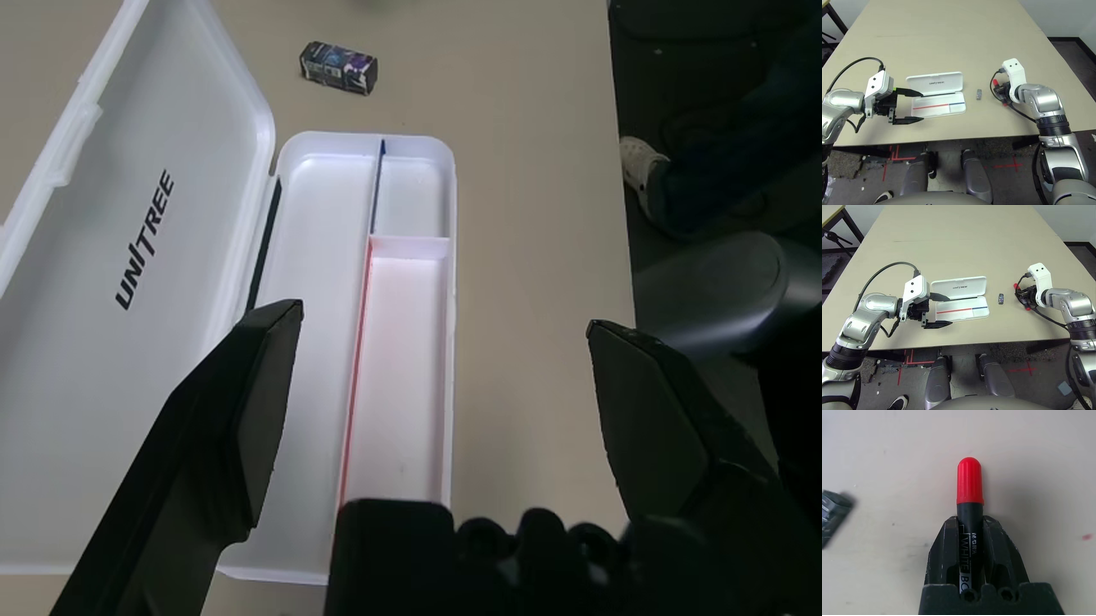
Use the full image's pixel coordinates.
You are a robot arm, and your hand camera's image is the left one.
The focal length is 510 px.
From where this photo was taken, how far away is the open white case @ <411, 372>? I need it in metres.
0.206
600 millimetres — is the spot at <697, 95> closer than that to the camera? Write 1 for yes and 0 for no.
0
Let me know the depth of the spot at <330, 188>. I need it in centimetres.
24.8
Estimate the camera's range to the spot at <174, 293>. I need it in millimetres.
183
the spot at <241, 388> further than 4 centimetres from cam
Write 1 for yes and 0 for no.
1
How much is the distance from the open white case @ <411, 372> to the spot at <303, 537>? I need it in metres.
0.072
